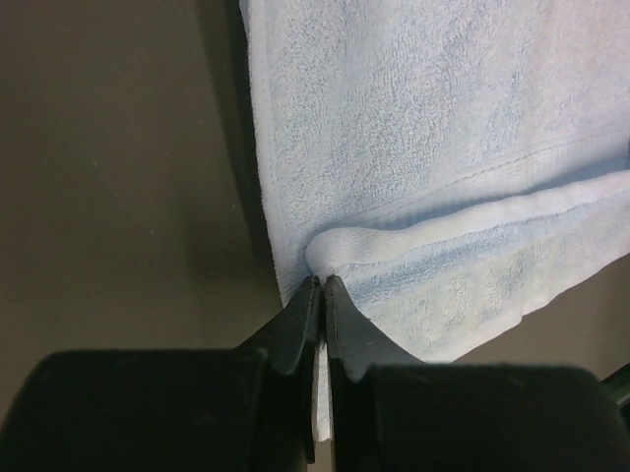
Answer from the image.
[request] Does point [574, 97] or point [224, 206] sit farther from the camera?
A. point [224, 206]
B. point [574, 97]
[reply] B
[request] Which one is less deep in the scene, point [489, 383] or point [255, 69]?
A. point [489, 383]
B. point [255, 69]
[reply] A
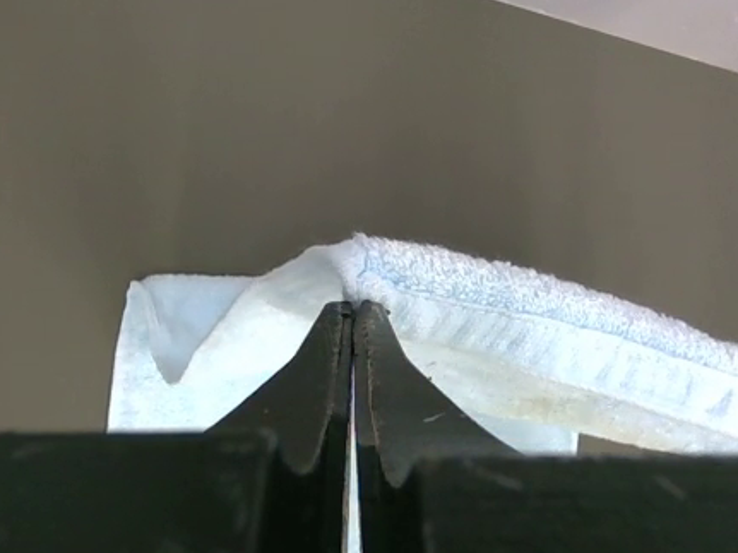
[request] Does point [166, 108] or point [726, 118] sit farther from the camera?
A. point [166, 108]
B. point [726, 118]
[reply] B
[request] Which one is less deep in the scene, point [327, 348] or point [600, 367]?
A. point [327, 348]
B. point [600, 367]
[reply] A
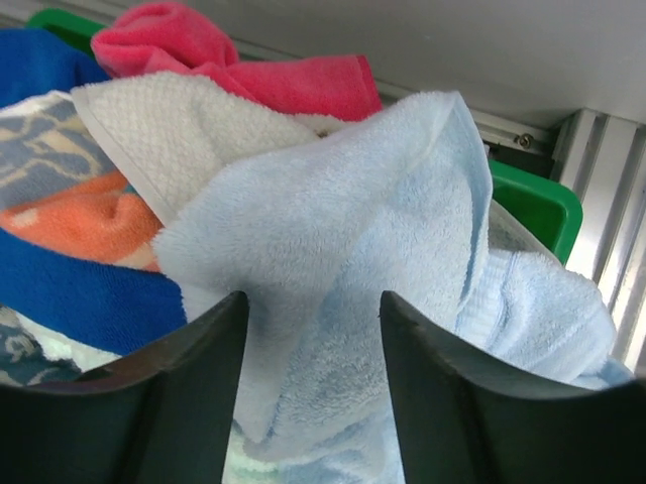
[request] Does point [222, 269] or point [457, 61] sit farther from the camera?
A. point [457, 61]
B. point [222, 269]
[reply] A
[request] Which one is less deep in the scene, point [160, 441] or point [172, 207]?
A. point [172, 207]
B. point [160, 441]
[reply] B
